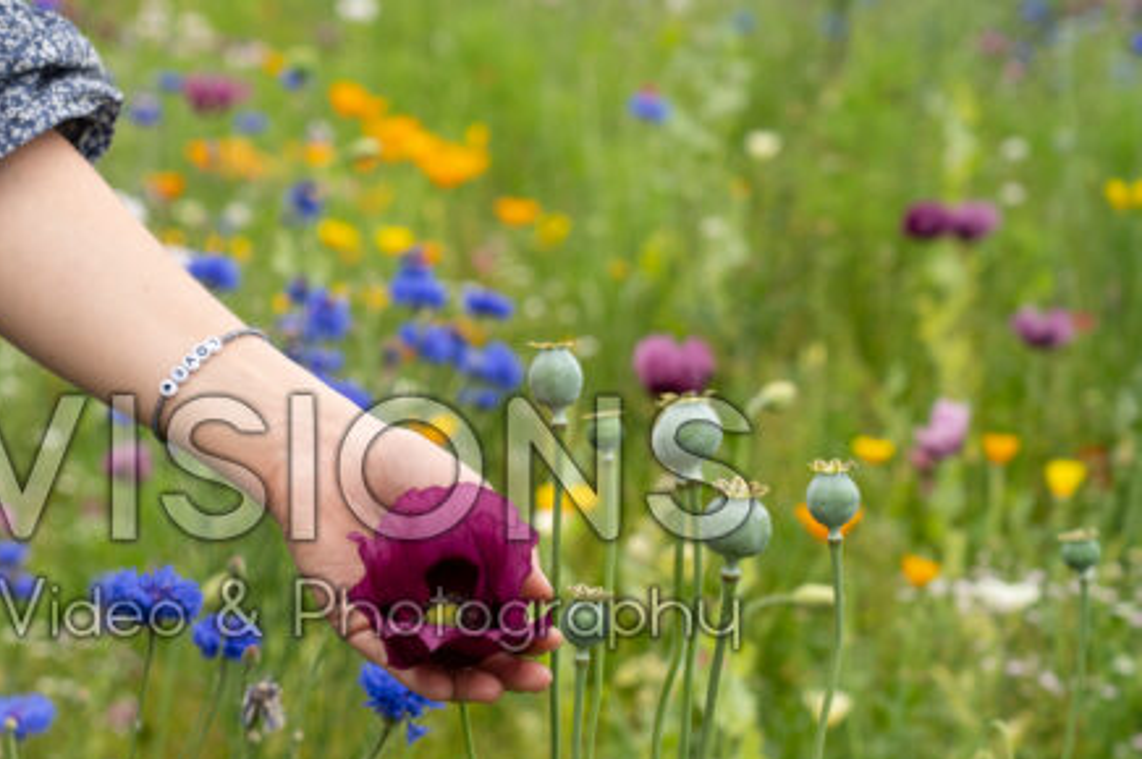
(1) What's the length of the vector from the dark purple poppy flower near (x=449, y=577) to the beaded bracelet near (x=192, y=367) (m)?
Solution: 0.148
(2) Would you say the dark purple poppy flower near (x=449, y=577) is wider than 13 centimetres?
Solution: no
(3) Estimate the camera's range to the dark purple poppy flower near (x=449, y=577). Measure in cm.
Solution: 103.6
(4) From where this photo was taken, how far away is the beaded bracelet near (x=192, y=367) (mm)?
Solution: 1072
